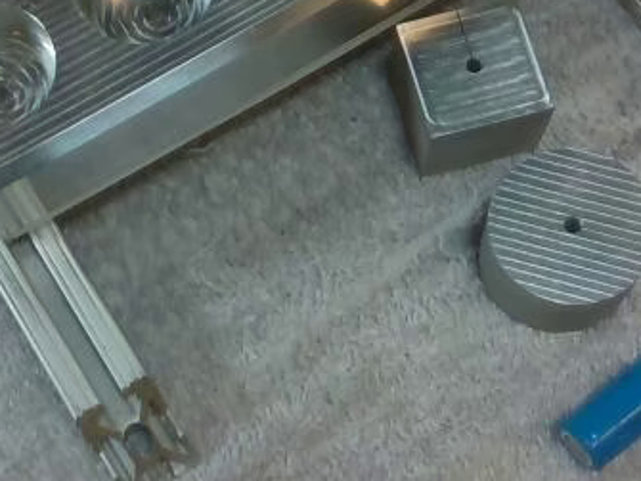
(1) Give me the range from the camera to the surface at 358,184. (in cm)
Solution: 38.1 cm
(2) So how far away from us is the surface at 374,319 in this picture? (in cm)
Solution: 36.4 cm
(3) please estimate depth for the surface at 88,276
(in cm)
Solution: 37.1 cm
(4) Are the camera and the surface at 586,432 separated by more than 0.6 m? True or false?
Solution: False
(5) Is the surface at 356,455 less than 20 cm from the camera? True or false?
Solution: False
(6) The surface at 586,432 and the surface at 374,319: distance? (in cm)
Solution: 7.4 cm
